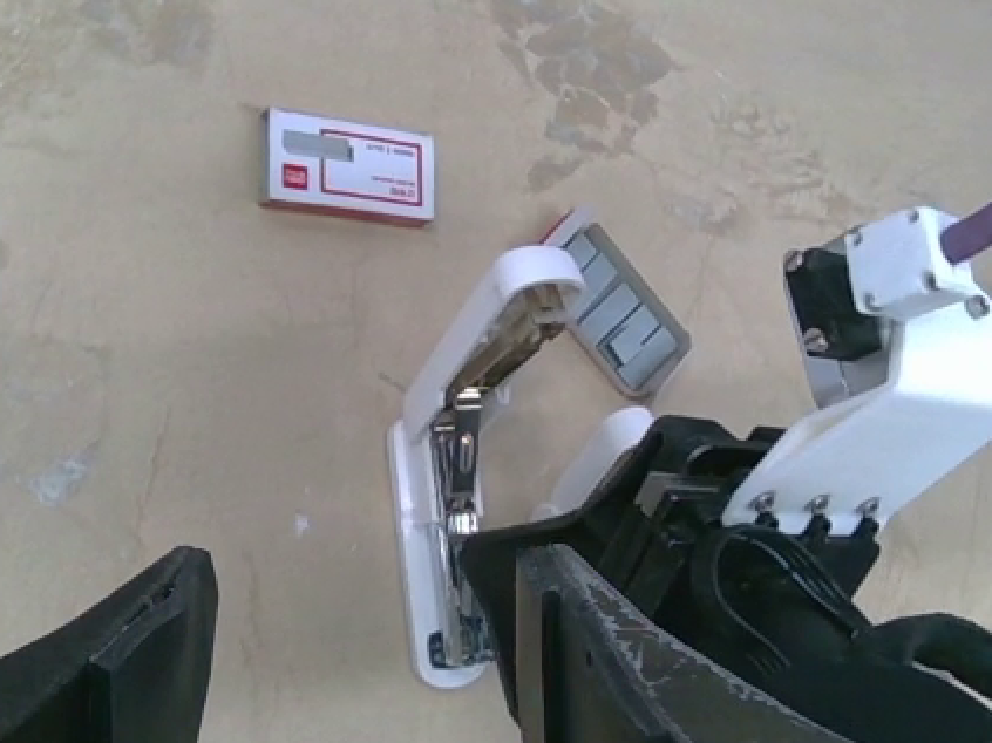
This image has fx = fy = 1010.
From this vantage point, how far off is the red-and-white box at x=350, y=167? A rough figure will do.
39 cm.
